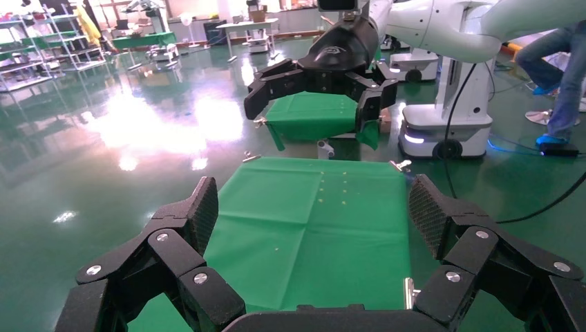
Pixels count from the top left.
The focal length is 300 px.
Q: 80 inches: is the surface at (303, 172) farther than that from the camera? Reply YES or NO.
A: NO
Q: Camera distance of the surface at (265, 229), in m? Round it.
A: 0.82 metres
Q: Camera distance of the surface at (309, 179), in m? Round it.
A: 1.01 metres
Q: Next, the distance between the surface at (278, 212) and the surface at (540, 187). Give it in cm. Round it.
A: 172 centimetres
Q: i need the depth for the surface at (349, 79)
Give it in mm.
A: 295 millimetres
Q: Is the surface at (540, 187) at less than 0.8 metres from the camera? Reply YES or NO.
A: NO
